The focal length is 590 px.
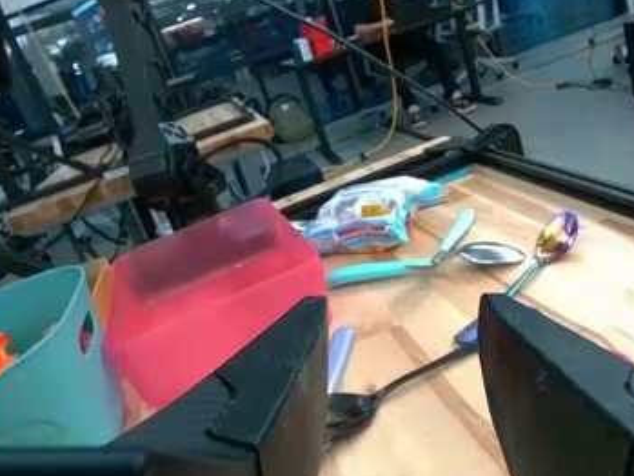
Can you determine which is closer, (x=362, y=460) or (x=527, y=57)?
(x=362, y=460)

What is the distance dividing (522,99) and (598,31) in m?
1.299

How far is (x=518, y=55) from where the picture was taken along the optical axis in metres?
5.165

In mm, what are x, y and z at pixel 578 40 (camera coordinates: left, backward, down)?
(-2304, -5021, -1737)

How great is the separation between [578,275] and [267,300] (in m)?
0.248

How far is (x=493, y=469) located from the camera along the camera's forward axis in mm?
313

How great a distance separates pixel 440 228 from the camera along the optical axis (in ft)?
2.050

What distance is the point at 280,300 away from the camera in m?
0.492

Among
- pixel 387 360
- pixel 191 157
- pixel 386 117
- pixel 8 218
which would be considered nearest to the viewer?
pixel 387 360

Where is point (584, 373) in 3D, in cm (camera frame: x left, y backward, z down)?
(-3.4, -7.4, 1.7)

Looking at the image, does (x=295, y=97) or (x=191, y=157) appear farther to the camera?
(x=295, y=97)

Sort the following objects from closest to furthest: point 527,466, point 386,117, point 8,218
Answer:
point 527,466 < point 8,218 < point 386,117

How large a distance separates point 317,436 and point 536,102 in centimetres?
459.0

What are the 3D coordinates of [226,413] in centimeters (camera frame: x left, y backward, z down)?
(1.0, -6.6, 1.9)

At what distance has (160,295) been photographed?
0.704m

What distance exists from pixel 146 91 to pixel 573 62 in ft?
16.252

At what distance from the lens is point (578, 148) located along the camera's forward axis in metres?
3.165

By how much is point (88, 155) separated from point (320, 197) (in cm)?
147.4

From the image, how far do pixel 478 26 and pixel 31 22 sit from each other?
340.7 cm

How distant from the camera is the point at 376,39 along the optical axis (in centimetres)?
455.6

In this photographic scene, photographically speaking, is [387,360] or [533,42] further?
[533,42]

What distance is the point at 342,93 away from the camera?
16.335ft

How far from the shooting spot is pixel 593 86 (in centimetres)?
413.4
